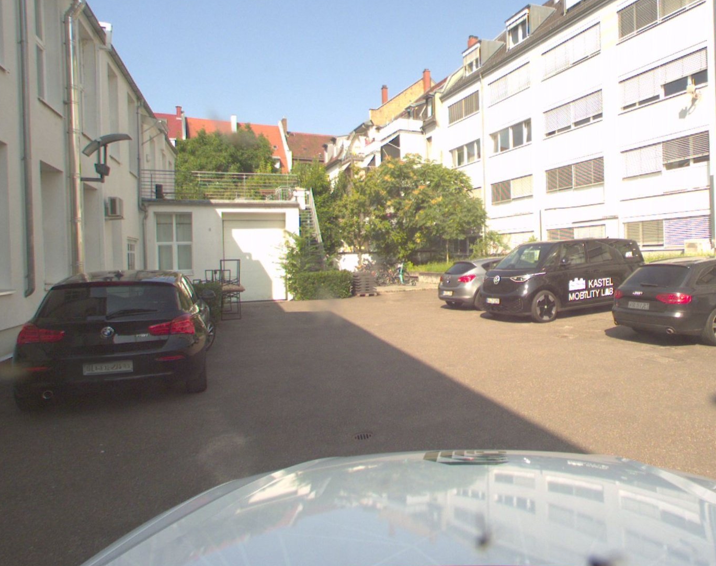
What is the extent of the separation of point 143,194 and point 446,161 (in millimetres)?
20122

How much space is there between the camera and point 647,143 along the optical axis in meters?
18.8

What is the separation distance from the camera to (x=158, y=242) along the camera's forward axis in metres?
21.6

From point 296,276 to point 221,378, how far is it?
46.0ft

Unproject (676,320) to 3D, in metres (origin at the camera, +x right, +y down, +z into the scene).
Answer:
(4.94, 0.60, 7.09)

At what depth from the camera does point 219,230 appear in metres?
21.4

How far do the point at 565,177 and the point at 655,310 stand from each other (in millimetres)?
20372

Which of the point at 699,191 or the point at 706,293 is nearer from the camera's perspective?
the point at 706,293

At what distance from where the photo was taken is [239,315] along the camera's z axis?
15.4 meters

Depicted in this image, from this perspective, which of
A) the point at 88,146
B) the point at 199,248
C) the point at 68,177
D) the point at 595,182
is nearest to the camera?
the point at 68,177

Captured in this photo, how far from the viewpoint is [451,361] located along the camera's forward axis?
746 cm

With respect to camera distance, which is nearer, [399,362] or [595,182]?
[399,362]

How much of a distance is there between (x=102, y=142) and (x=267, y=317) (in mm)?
5620

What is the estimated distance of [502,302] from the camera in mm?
11268

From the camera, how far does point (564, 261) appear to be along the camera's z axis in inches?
437

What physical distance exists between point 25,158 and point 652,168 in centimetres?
1978

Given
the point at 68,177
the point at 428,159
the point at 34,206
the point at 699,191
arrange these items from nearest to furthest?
the point at 34,206, the point at 68,177, the point at 699,191, the point at 428,159

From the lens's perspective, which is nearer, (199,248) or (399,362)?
(399,362)

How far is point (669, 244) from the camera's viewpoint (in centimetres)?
1813

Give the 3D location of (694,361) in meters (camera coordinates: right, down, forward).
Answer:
(4.68, 1.10, 6.33)

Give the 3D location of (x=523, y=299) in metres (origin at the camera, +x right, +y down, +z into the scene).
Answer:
(3.73, 0.37, 10.85)

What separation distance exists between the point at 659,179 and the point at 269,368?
18034 mm

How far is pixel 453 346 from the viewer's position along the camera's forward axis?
858 cm
